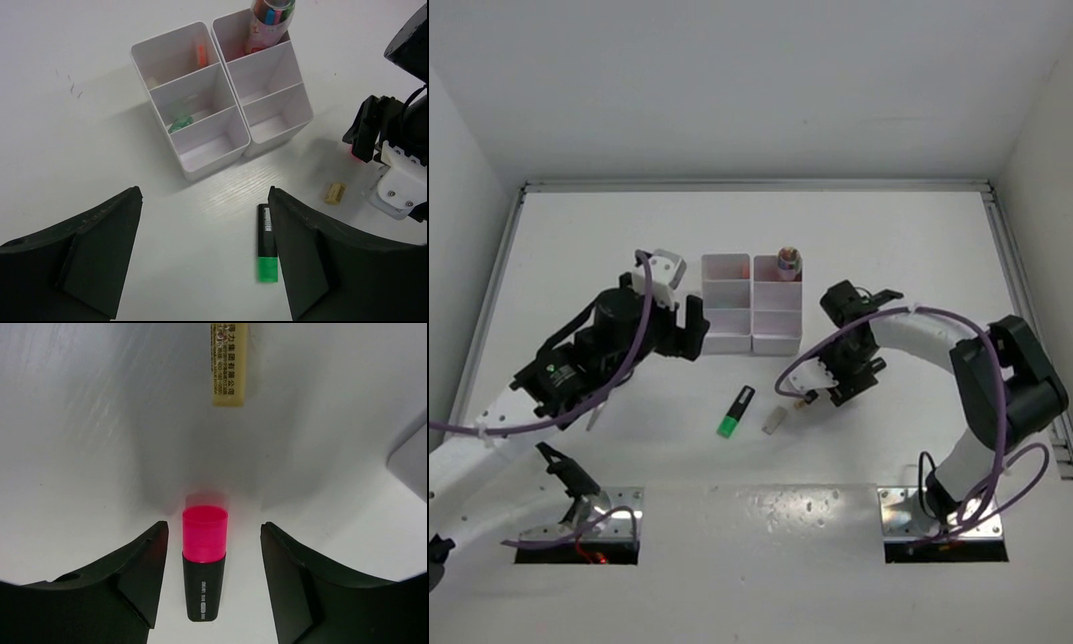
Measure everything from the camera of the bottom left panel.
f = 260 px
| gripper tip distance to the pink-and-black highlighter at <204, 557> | 2.3 centimetres |
